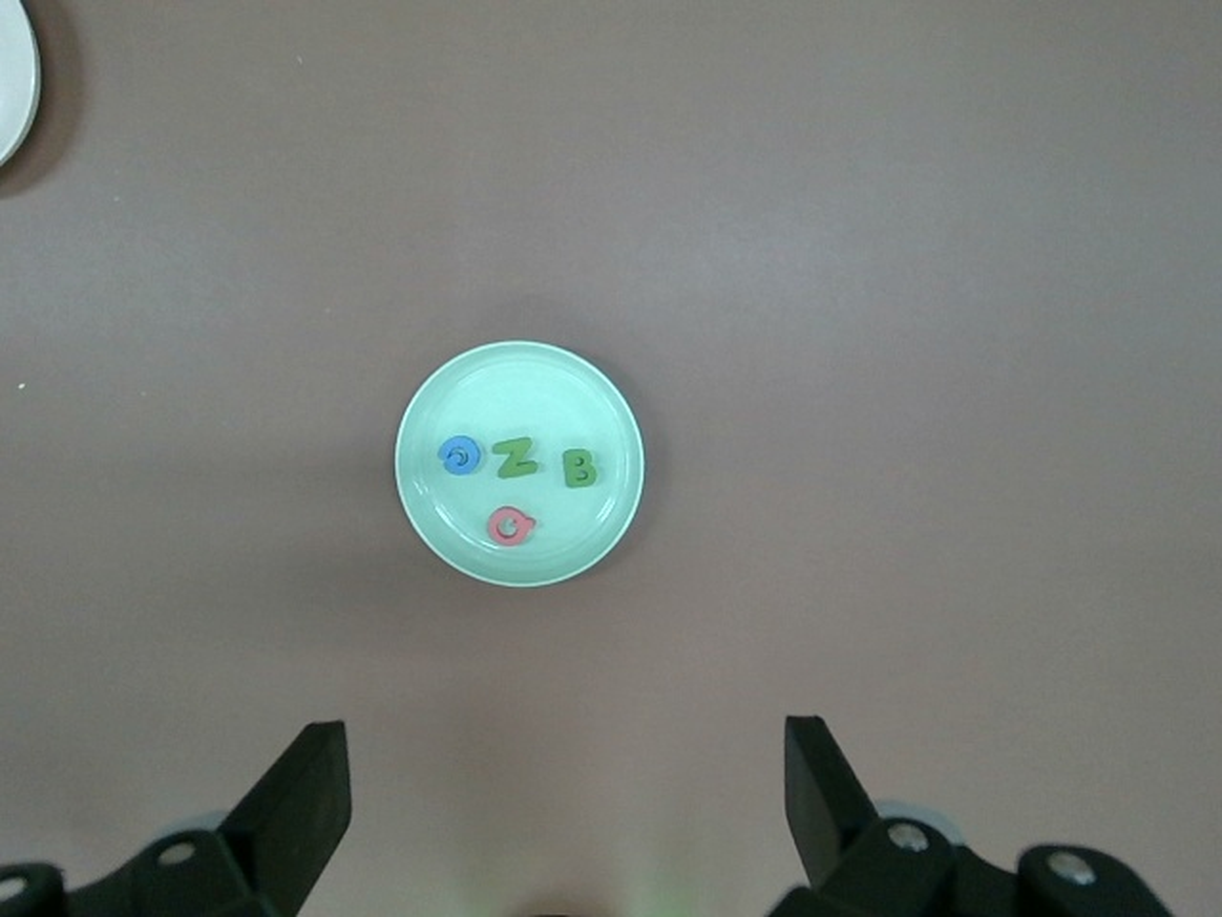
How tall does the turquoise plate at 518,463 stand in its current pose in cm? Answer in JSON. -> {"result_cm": 2.0}
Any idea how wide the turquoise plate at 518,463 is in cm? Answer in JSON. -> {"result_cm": 19.7}
